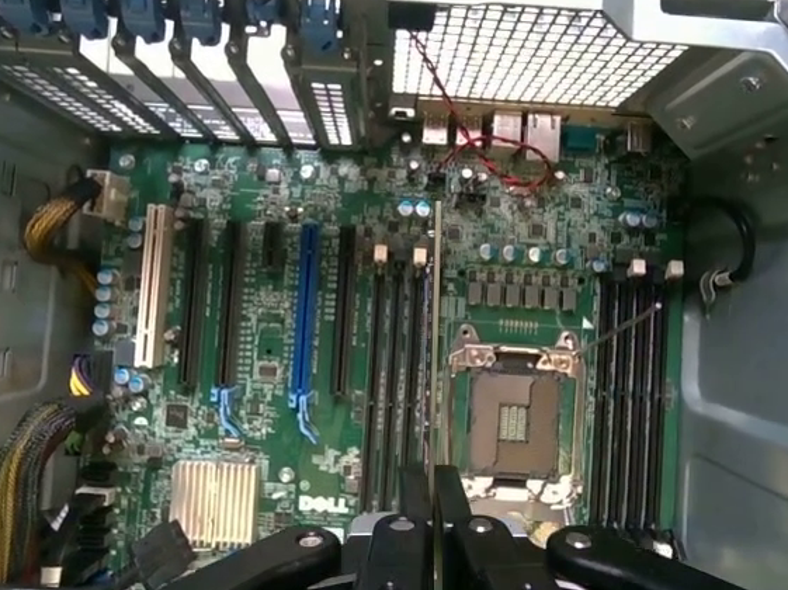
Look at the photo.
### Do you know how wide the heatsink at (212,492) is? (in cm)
4.4 cm

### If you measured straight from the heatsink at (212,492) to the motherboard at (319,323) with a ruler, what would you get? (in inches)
4.1 in

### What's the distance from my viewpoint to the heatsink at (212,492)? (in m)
0.291 m

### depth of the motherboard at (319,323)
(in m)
0.303 m

